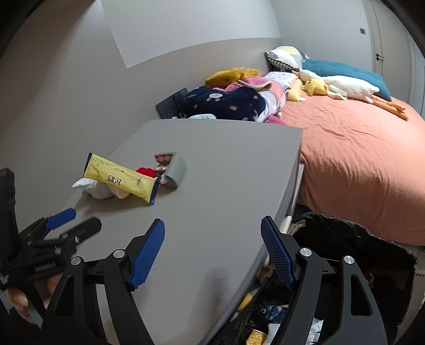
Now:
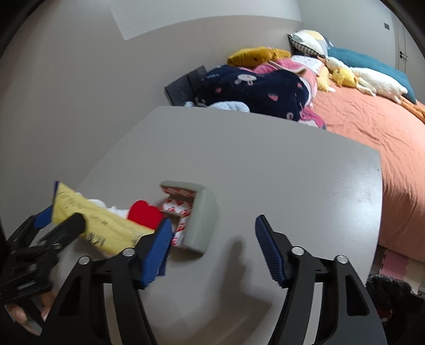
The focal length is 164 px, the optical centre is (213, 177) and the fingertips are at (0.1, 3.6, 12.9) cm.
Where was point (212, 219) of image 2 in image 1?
[181, 168]
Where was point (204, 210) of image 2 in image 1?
[177, 162]
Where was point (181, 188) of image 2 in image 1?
[165, 154]
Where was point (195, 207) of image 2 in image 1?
[171, 161]
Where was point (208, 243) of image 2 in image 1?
[179, 181]
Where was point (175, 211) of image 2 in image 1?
[162, 169]
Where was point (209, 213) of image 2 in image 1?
[180, 164]
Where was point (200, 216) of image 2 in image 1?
[174, 164]
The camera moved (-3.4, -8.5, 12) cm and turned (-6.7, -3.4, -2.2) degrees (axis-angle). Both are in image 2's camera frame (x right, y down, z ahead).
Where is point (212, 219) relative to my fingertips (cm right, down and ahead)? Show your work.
Same point in image 1: (181, 168)
Lens distortion: small
Without the rotation = (181, 168) rotated by (6.7, 3.4, 2.2) degrees = (191, 148)
Parallax in y = 148 - 219 = -71 px
Pixels from centre = 148 - 177 = -29 px
Depth = (focal length × move down - pixels from centre × move ahead) / parallax = (164 × (-8.5) - (-29) × 12) / (-71) = (-1394 - (-348)) / (-71) = -1046 / (-71) = 14.7 cm
Right of the camera = (x - centre x) × depth / focal length = (212 - 213) × 14.7 / 164 = -0.1 cm
Down from the camera = (y - centre y) × depth / focal length = (219 - 177) × 14.7 / 164 = 3.8 cm
Offset = (right, down, depth) - fingertips = (-0.1, 3.8, 14.7) - (0.1, 3.6, 12.9) = (-0.2, 0.2, 1.8) cm
Between the fingers? no
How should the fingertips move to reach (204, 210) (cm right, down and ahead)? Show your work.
Same point in image 1: (177, 162)
Lens distortion: small
Without the rotation = (177, 162) rotated by (6.7, 3.4, 2.2) degrees = (188, 141)
Parallax in y = 141 - 210 = -69 px
Pixels from centre = 141 - 177 = -36 px
Depth = (focal length × move down - pixels from centre × move ahead) / parallax = (164 × (-8.5) - (-36) × 12) / (-69) = (-1394 - (-432)) / (-69) = -962 / (-69) = 13.9 cm
Right of the camera = (x - centre x) × depth / focal length = (204 - 213) × 13.9 / 164 = -0.8 cm
Down from the camera = (y - centre y) × depth / focal length = (210 - 177) × 13.9 / 164 = 2.8 cm
Offset = (right, down, depth) - fingertips = (-0.8, 2.8, 13.9) - (0.1, 3.6, 12.9) = (-0.9, -0.8, 1.0) cm
Between the fingers? maybe
